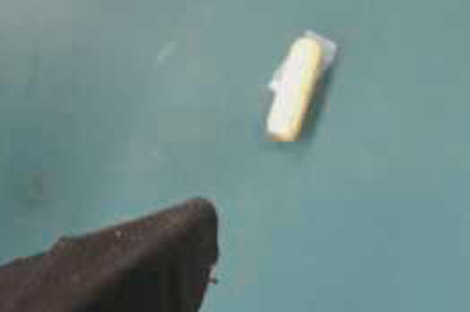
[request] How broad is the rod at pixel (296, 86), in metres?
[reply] 0.013 m.
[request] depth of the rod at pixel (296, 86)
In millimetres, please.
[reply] 287 mm.
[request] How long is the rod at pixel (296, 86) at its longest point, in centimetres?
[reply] 2.9 cm.
